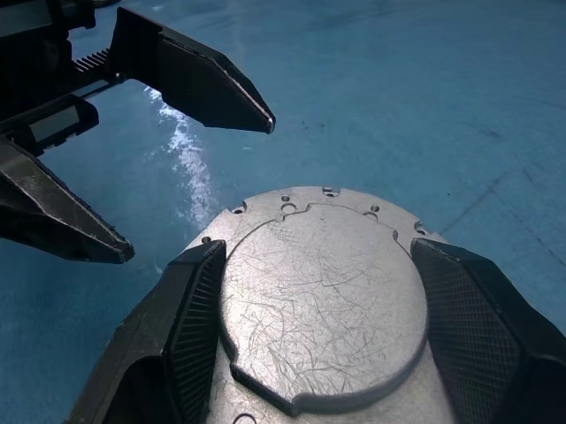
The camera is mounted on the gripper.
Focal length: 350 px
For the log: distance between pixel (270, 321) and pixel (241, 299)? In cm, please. 0.9 centimeters.
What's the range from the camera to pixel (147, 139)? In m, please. 0.259 meters.
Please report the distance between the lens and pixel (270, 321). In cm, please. 8.4 centimeters.
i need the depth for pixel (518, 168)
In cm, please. 18.5 centimeters.
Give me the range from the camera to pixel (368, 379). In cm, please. 7.4 centimeters.
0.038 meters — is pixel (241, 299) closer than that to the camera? No.
